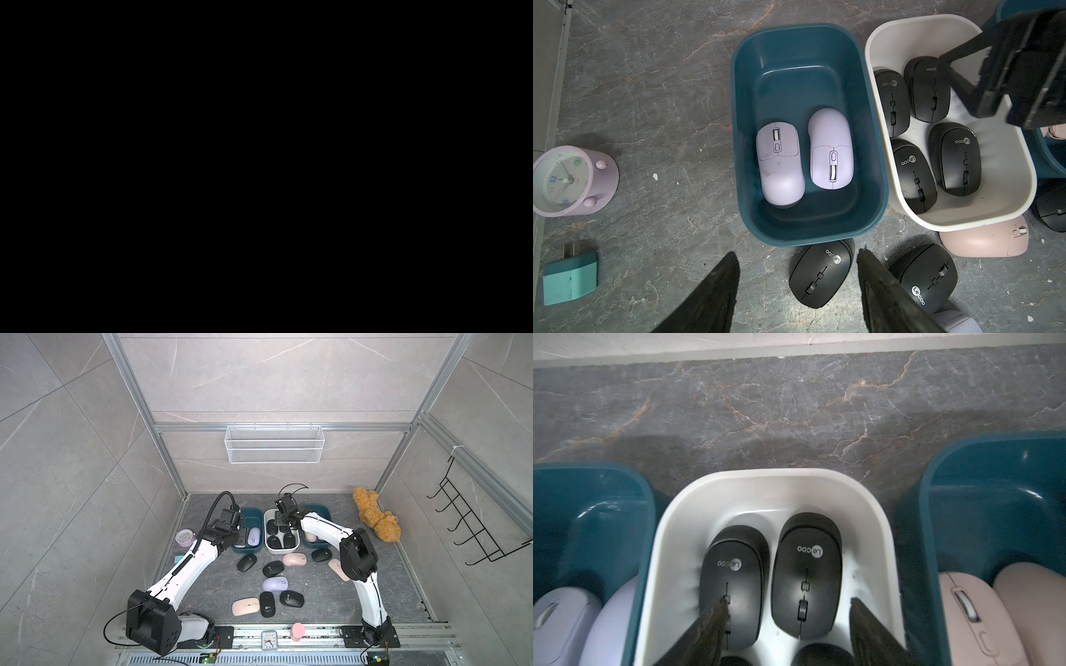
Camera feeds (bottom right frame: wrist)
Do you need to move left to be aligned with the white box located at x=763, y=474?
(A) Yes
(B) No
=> A
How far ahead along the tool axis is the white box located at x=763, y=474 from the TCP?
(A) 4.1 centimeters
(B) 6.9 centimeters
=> B
